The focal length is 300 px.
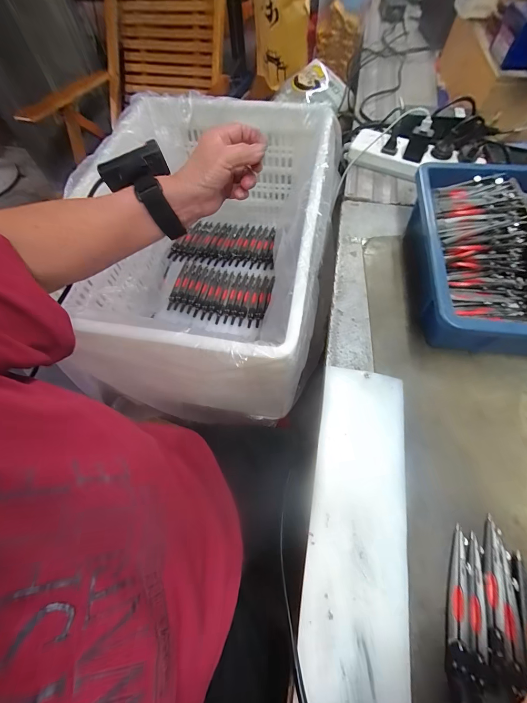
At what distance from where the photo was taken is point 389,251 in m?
0.466

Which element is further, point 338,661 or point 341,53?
point 341,53

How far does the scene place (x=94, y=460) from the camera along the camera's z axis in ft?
0.692

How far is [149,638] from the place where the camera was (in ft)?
0.631

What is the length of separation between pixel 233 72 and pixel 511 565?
2308 millimetres

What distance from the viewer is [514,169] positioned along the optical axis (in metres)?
0.425

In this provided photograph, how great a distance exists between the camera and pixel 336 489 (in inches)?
12.35

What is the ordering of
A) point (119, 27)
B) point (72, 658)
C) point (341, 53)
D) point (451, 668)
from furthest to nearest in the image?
point (119, 27)
point (341, 53)
point (451, 668)
point (72, 658)

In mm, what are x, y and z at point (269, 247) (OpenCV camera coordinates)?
(12, -231, 660)

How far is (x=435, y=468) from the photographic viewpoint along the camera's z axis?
1.059ft

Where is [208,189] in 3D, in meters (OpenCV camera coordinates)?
(-0.060, -0.174, 0.319)

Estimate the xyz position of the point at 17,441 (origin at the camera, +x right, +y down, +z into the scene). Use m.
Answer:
(-0.146, 0.053, 0.175)

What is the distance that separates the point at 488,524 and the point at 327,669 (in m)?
0.201

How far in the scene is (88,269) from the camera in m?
0.331

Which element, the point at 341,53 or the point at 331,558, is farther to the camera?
the point at 341,53

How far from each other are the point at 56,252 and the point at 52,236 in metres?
0.015

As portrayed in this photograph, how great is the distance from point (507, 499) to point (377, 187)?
1.649 ft

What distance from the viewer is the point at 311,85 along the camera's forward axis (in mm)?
736

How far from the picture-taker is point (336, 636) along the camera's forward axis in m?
0.261

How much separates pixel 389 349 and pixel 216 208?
0.278 meters

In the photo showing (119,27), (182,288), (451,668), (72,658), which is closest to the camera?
(72,658)

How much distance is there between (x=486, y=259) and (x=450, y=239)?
0.052 meters

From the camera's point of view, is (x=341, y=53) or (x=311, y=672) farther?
(x=341, y=53)
